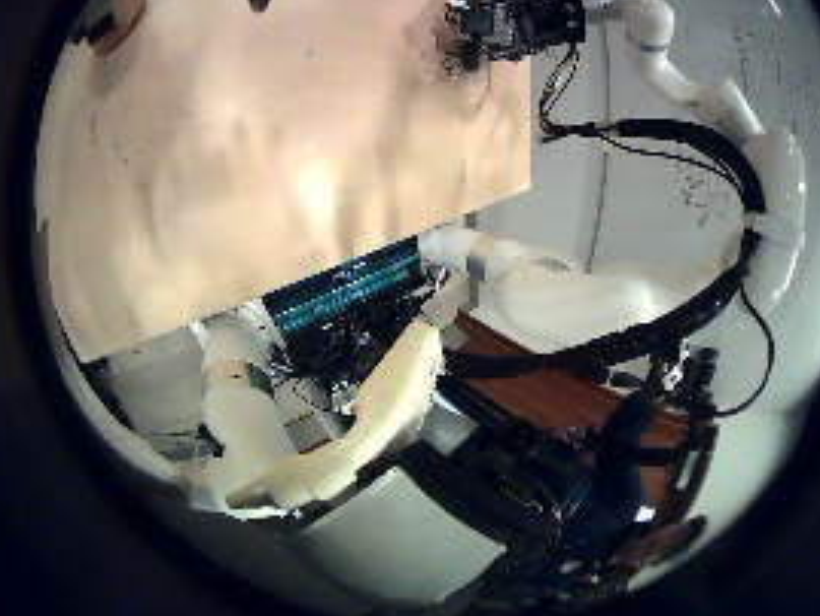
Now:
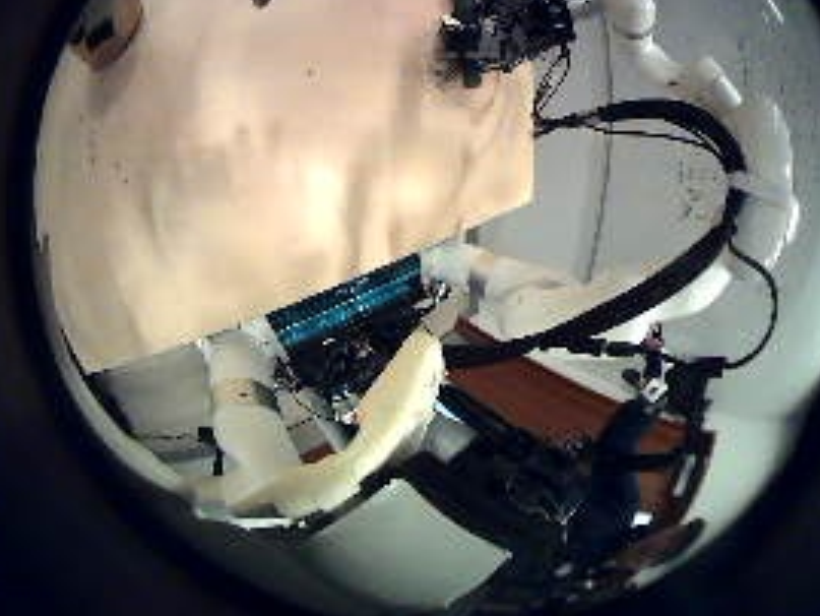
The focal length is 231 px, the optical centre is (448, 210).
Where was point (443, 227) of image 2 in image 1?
[442, 213]
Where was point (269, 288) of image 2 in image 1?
[265, 270]
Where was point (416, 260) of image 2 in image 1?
[414, 244]
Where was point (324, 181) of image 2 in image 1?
[322, 164]
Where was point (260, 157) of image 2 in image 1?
[259, 139]
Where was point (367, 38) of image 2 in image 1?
[365, 24]
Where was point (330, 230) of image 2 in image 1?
[328, 213]
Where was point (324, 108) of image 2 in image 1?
[322, 92]
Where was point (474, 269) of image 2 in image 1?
[473, 252]
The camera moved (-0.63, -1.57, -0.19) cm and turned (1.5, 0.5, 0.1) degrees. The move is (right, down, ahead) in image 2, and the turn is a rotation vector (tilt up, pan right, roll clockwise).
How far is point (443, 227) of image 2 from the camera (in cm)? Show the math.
In image 1: (442, 213)
Lens distortion: small
Corrected for the turn = (442, 213) rotated by (-1.5, -0.5, -0.1) degrees = (440, 219)
Shift in y = 219 - 227 = -8 px, too small to triangulate
Depth ≈ 47.5 cm
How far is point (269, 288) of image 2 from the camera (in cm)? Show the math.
In image 1: (265, 270)
Lens distortion: too large to triangulate
Depth ≈ 25.9 cm
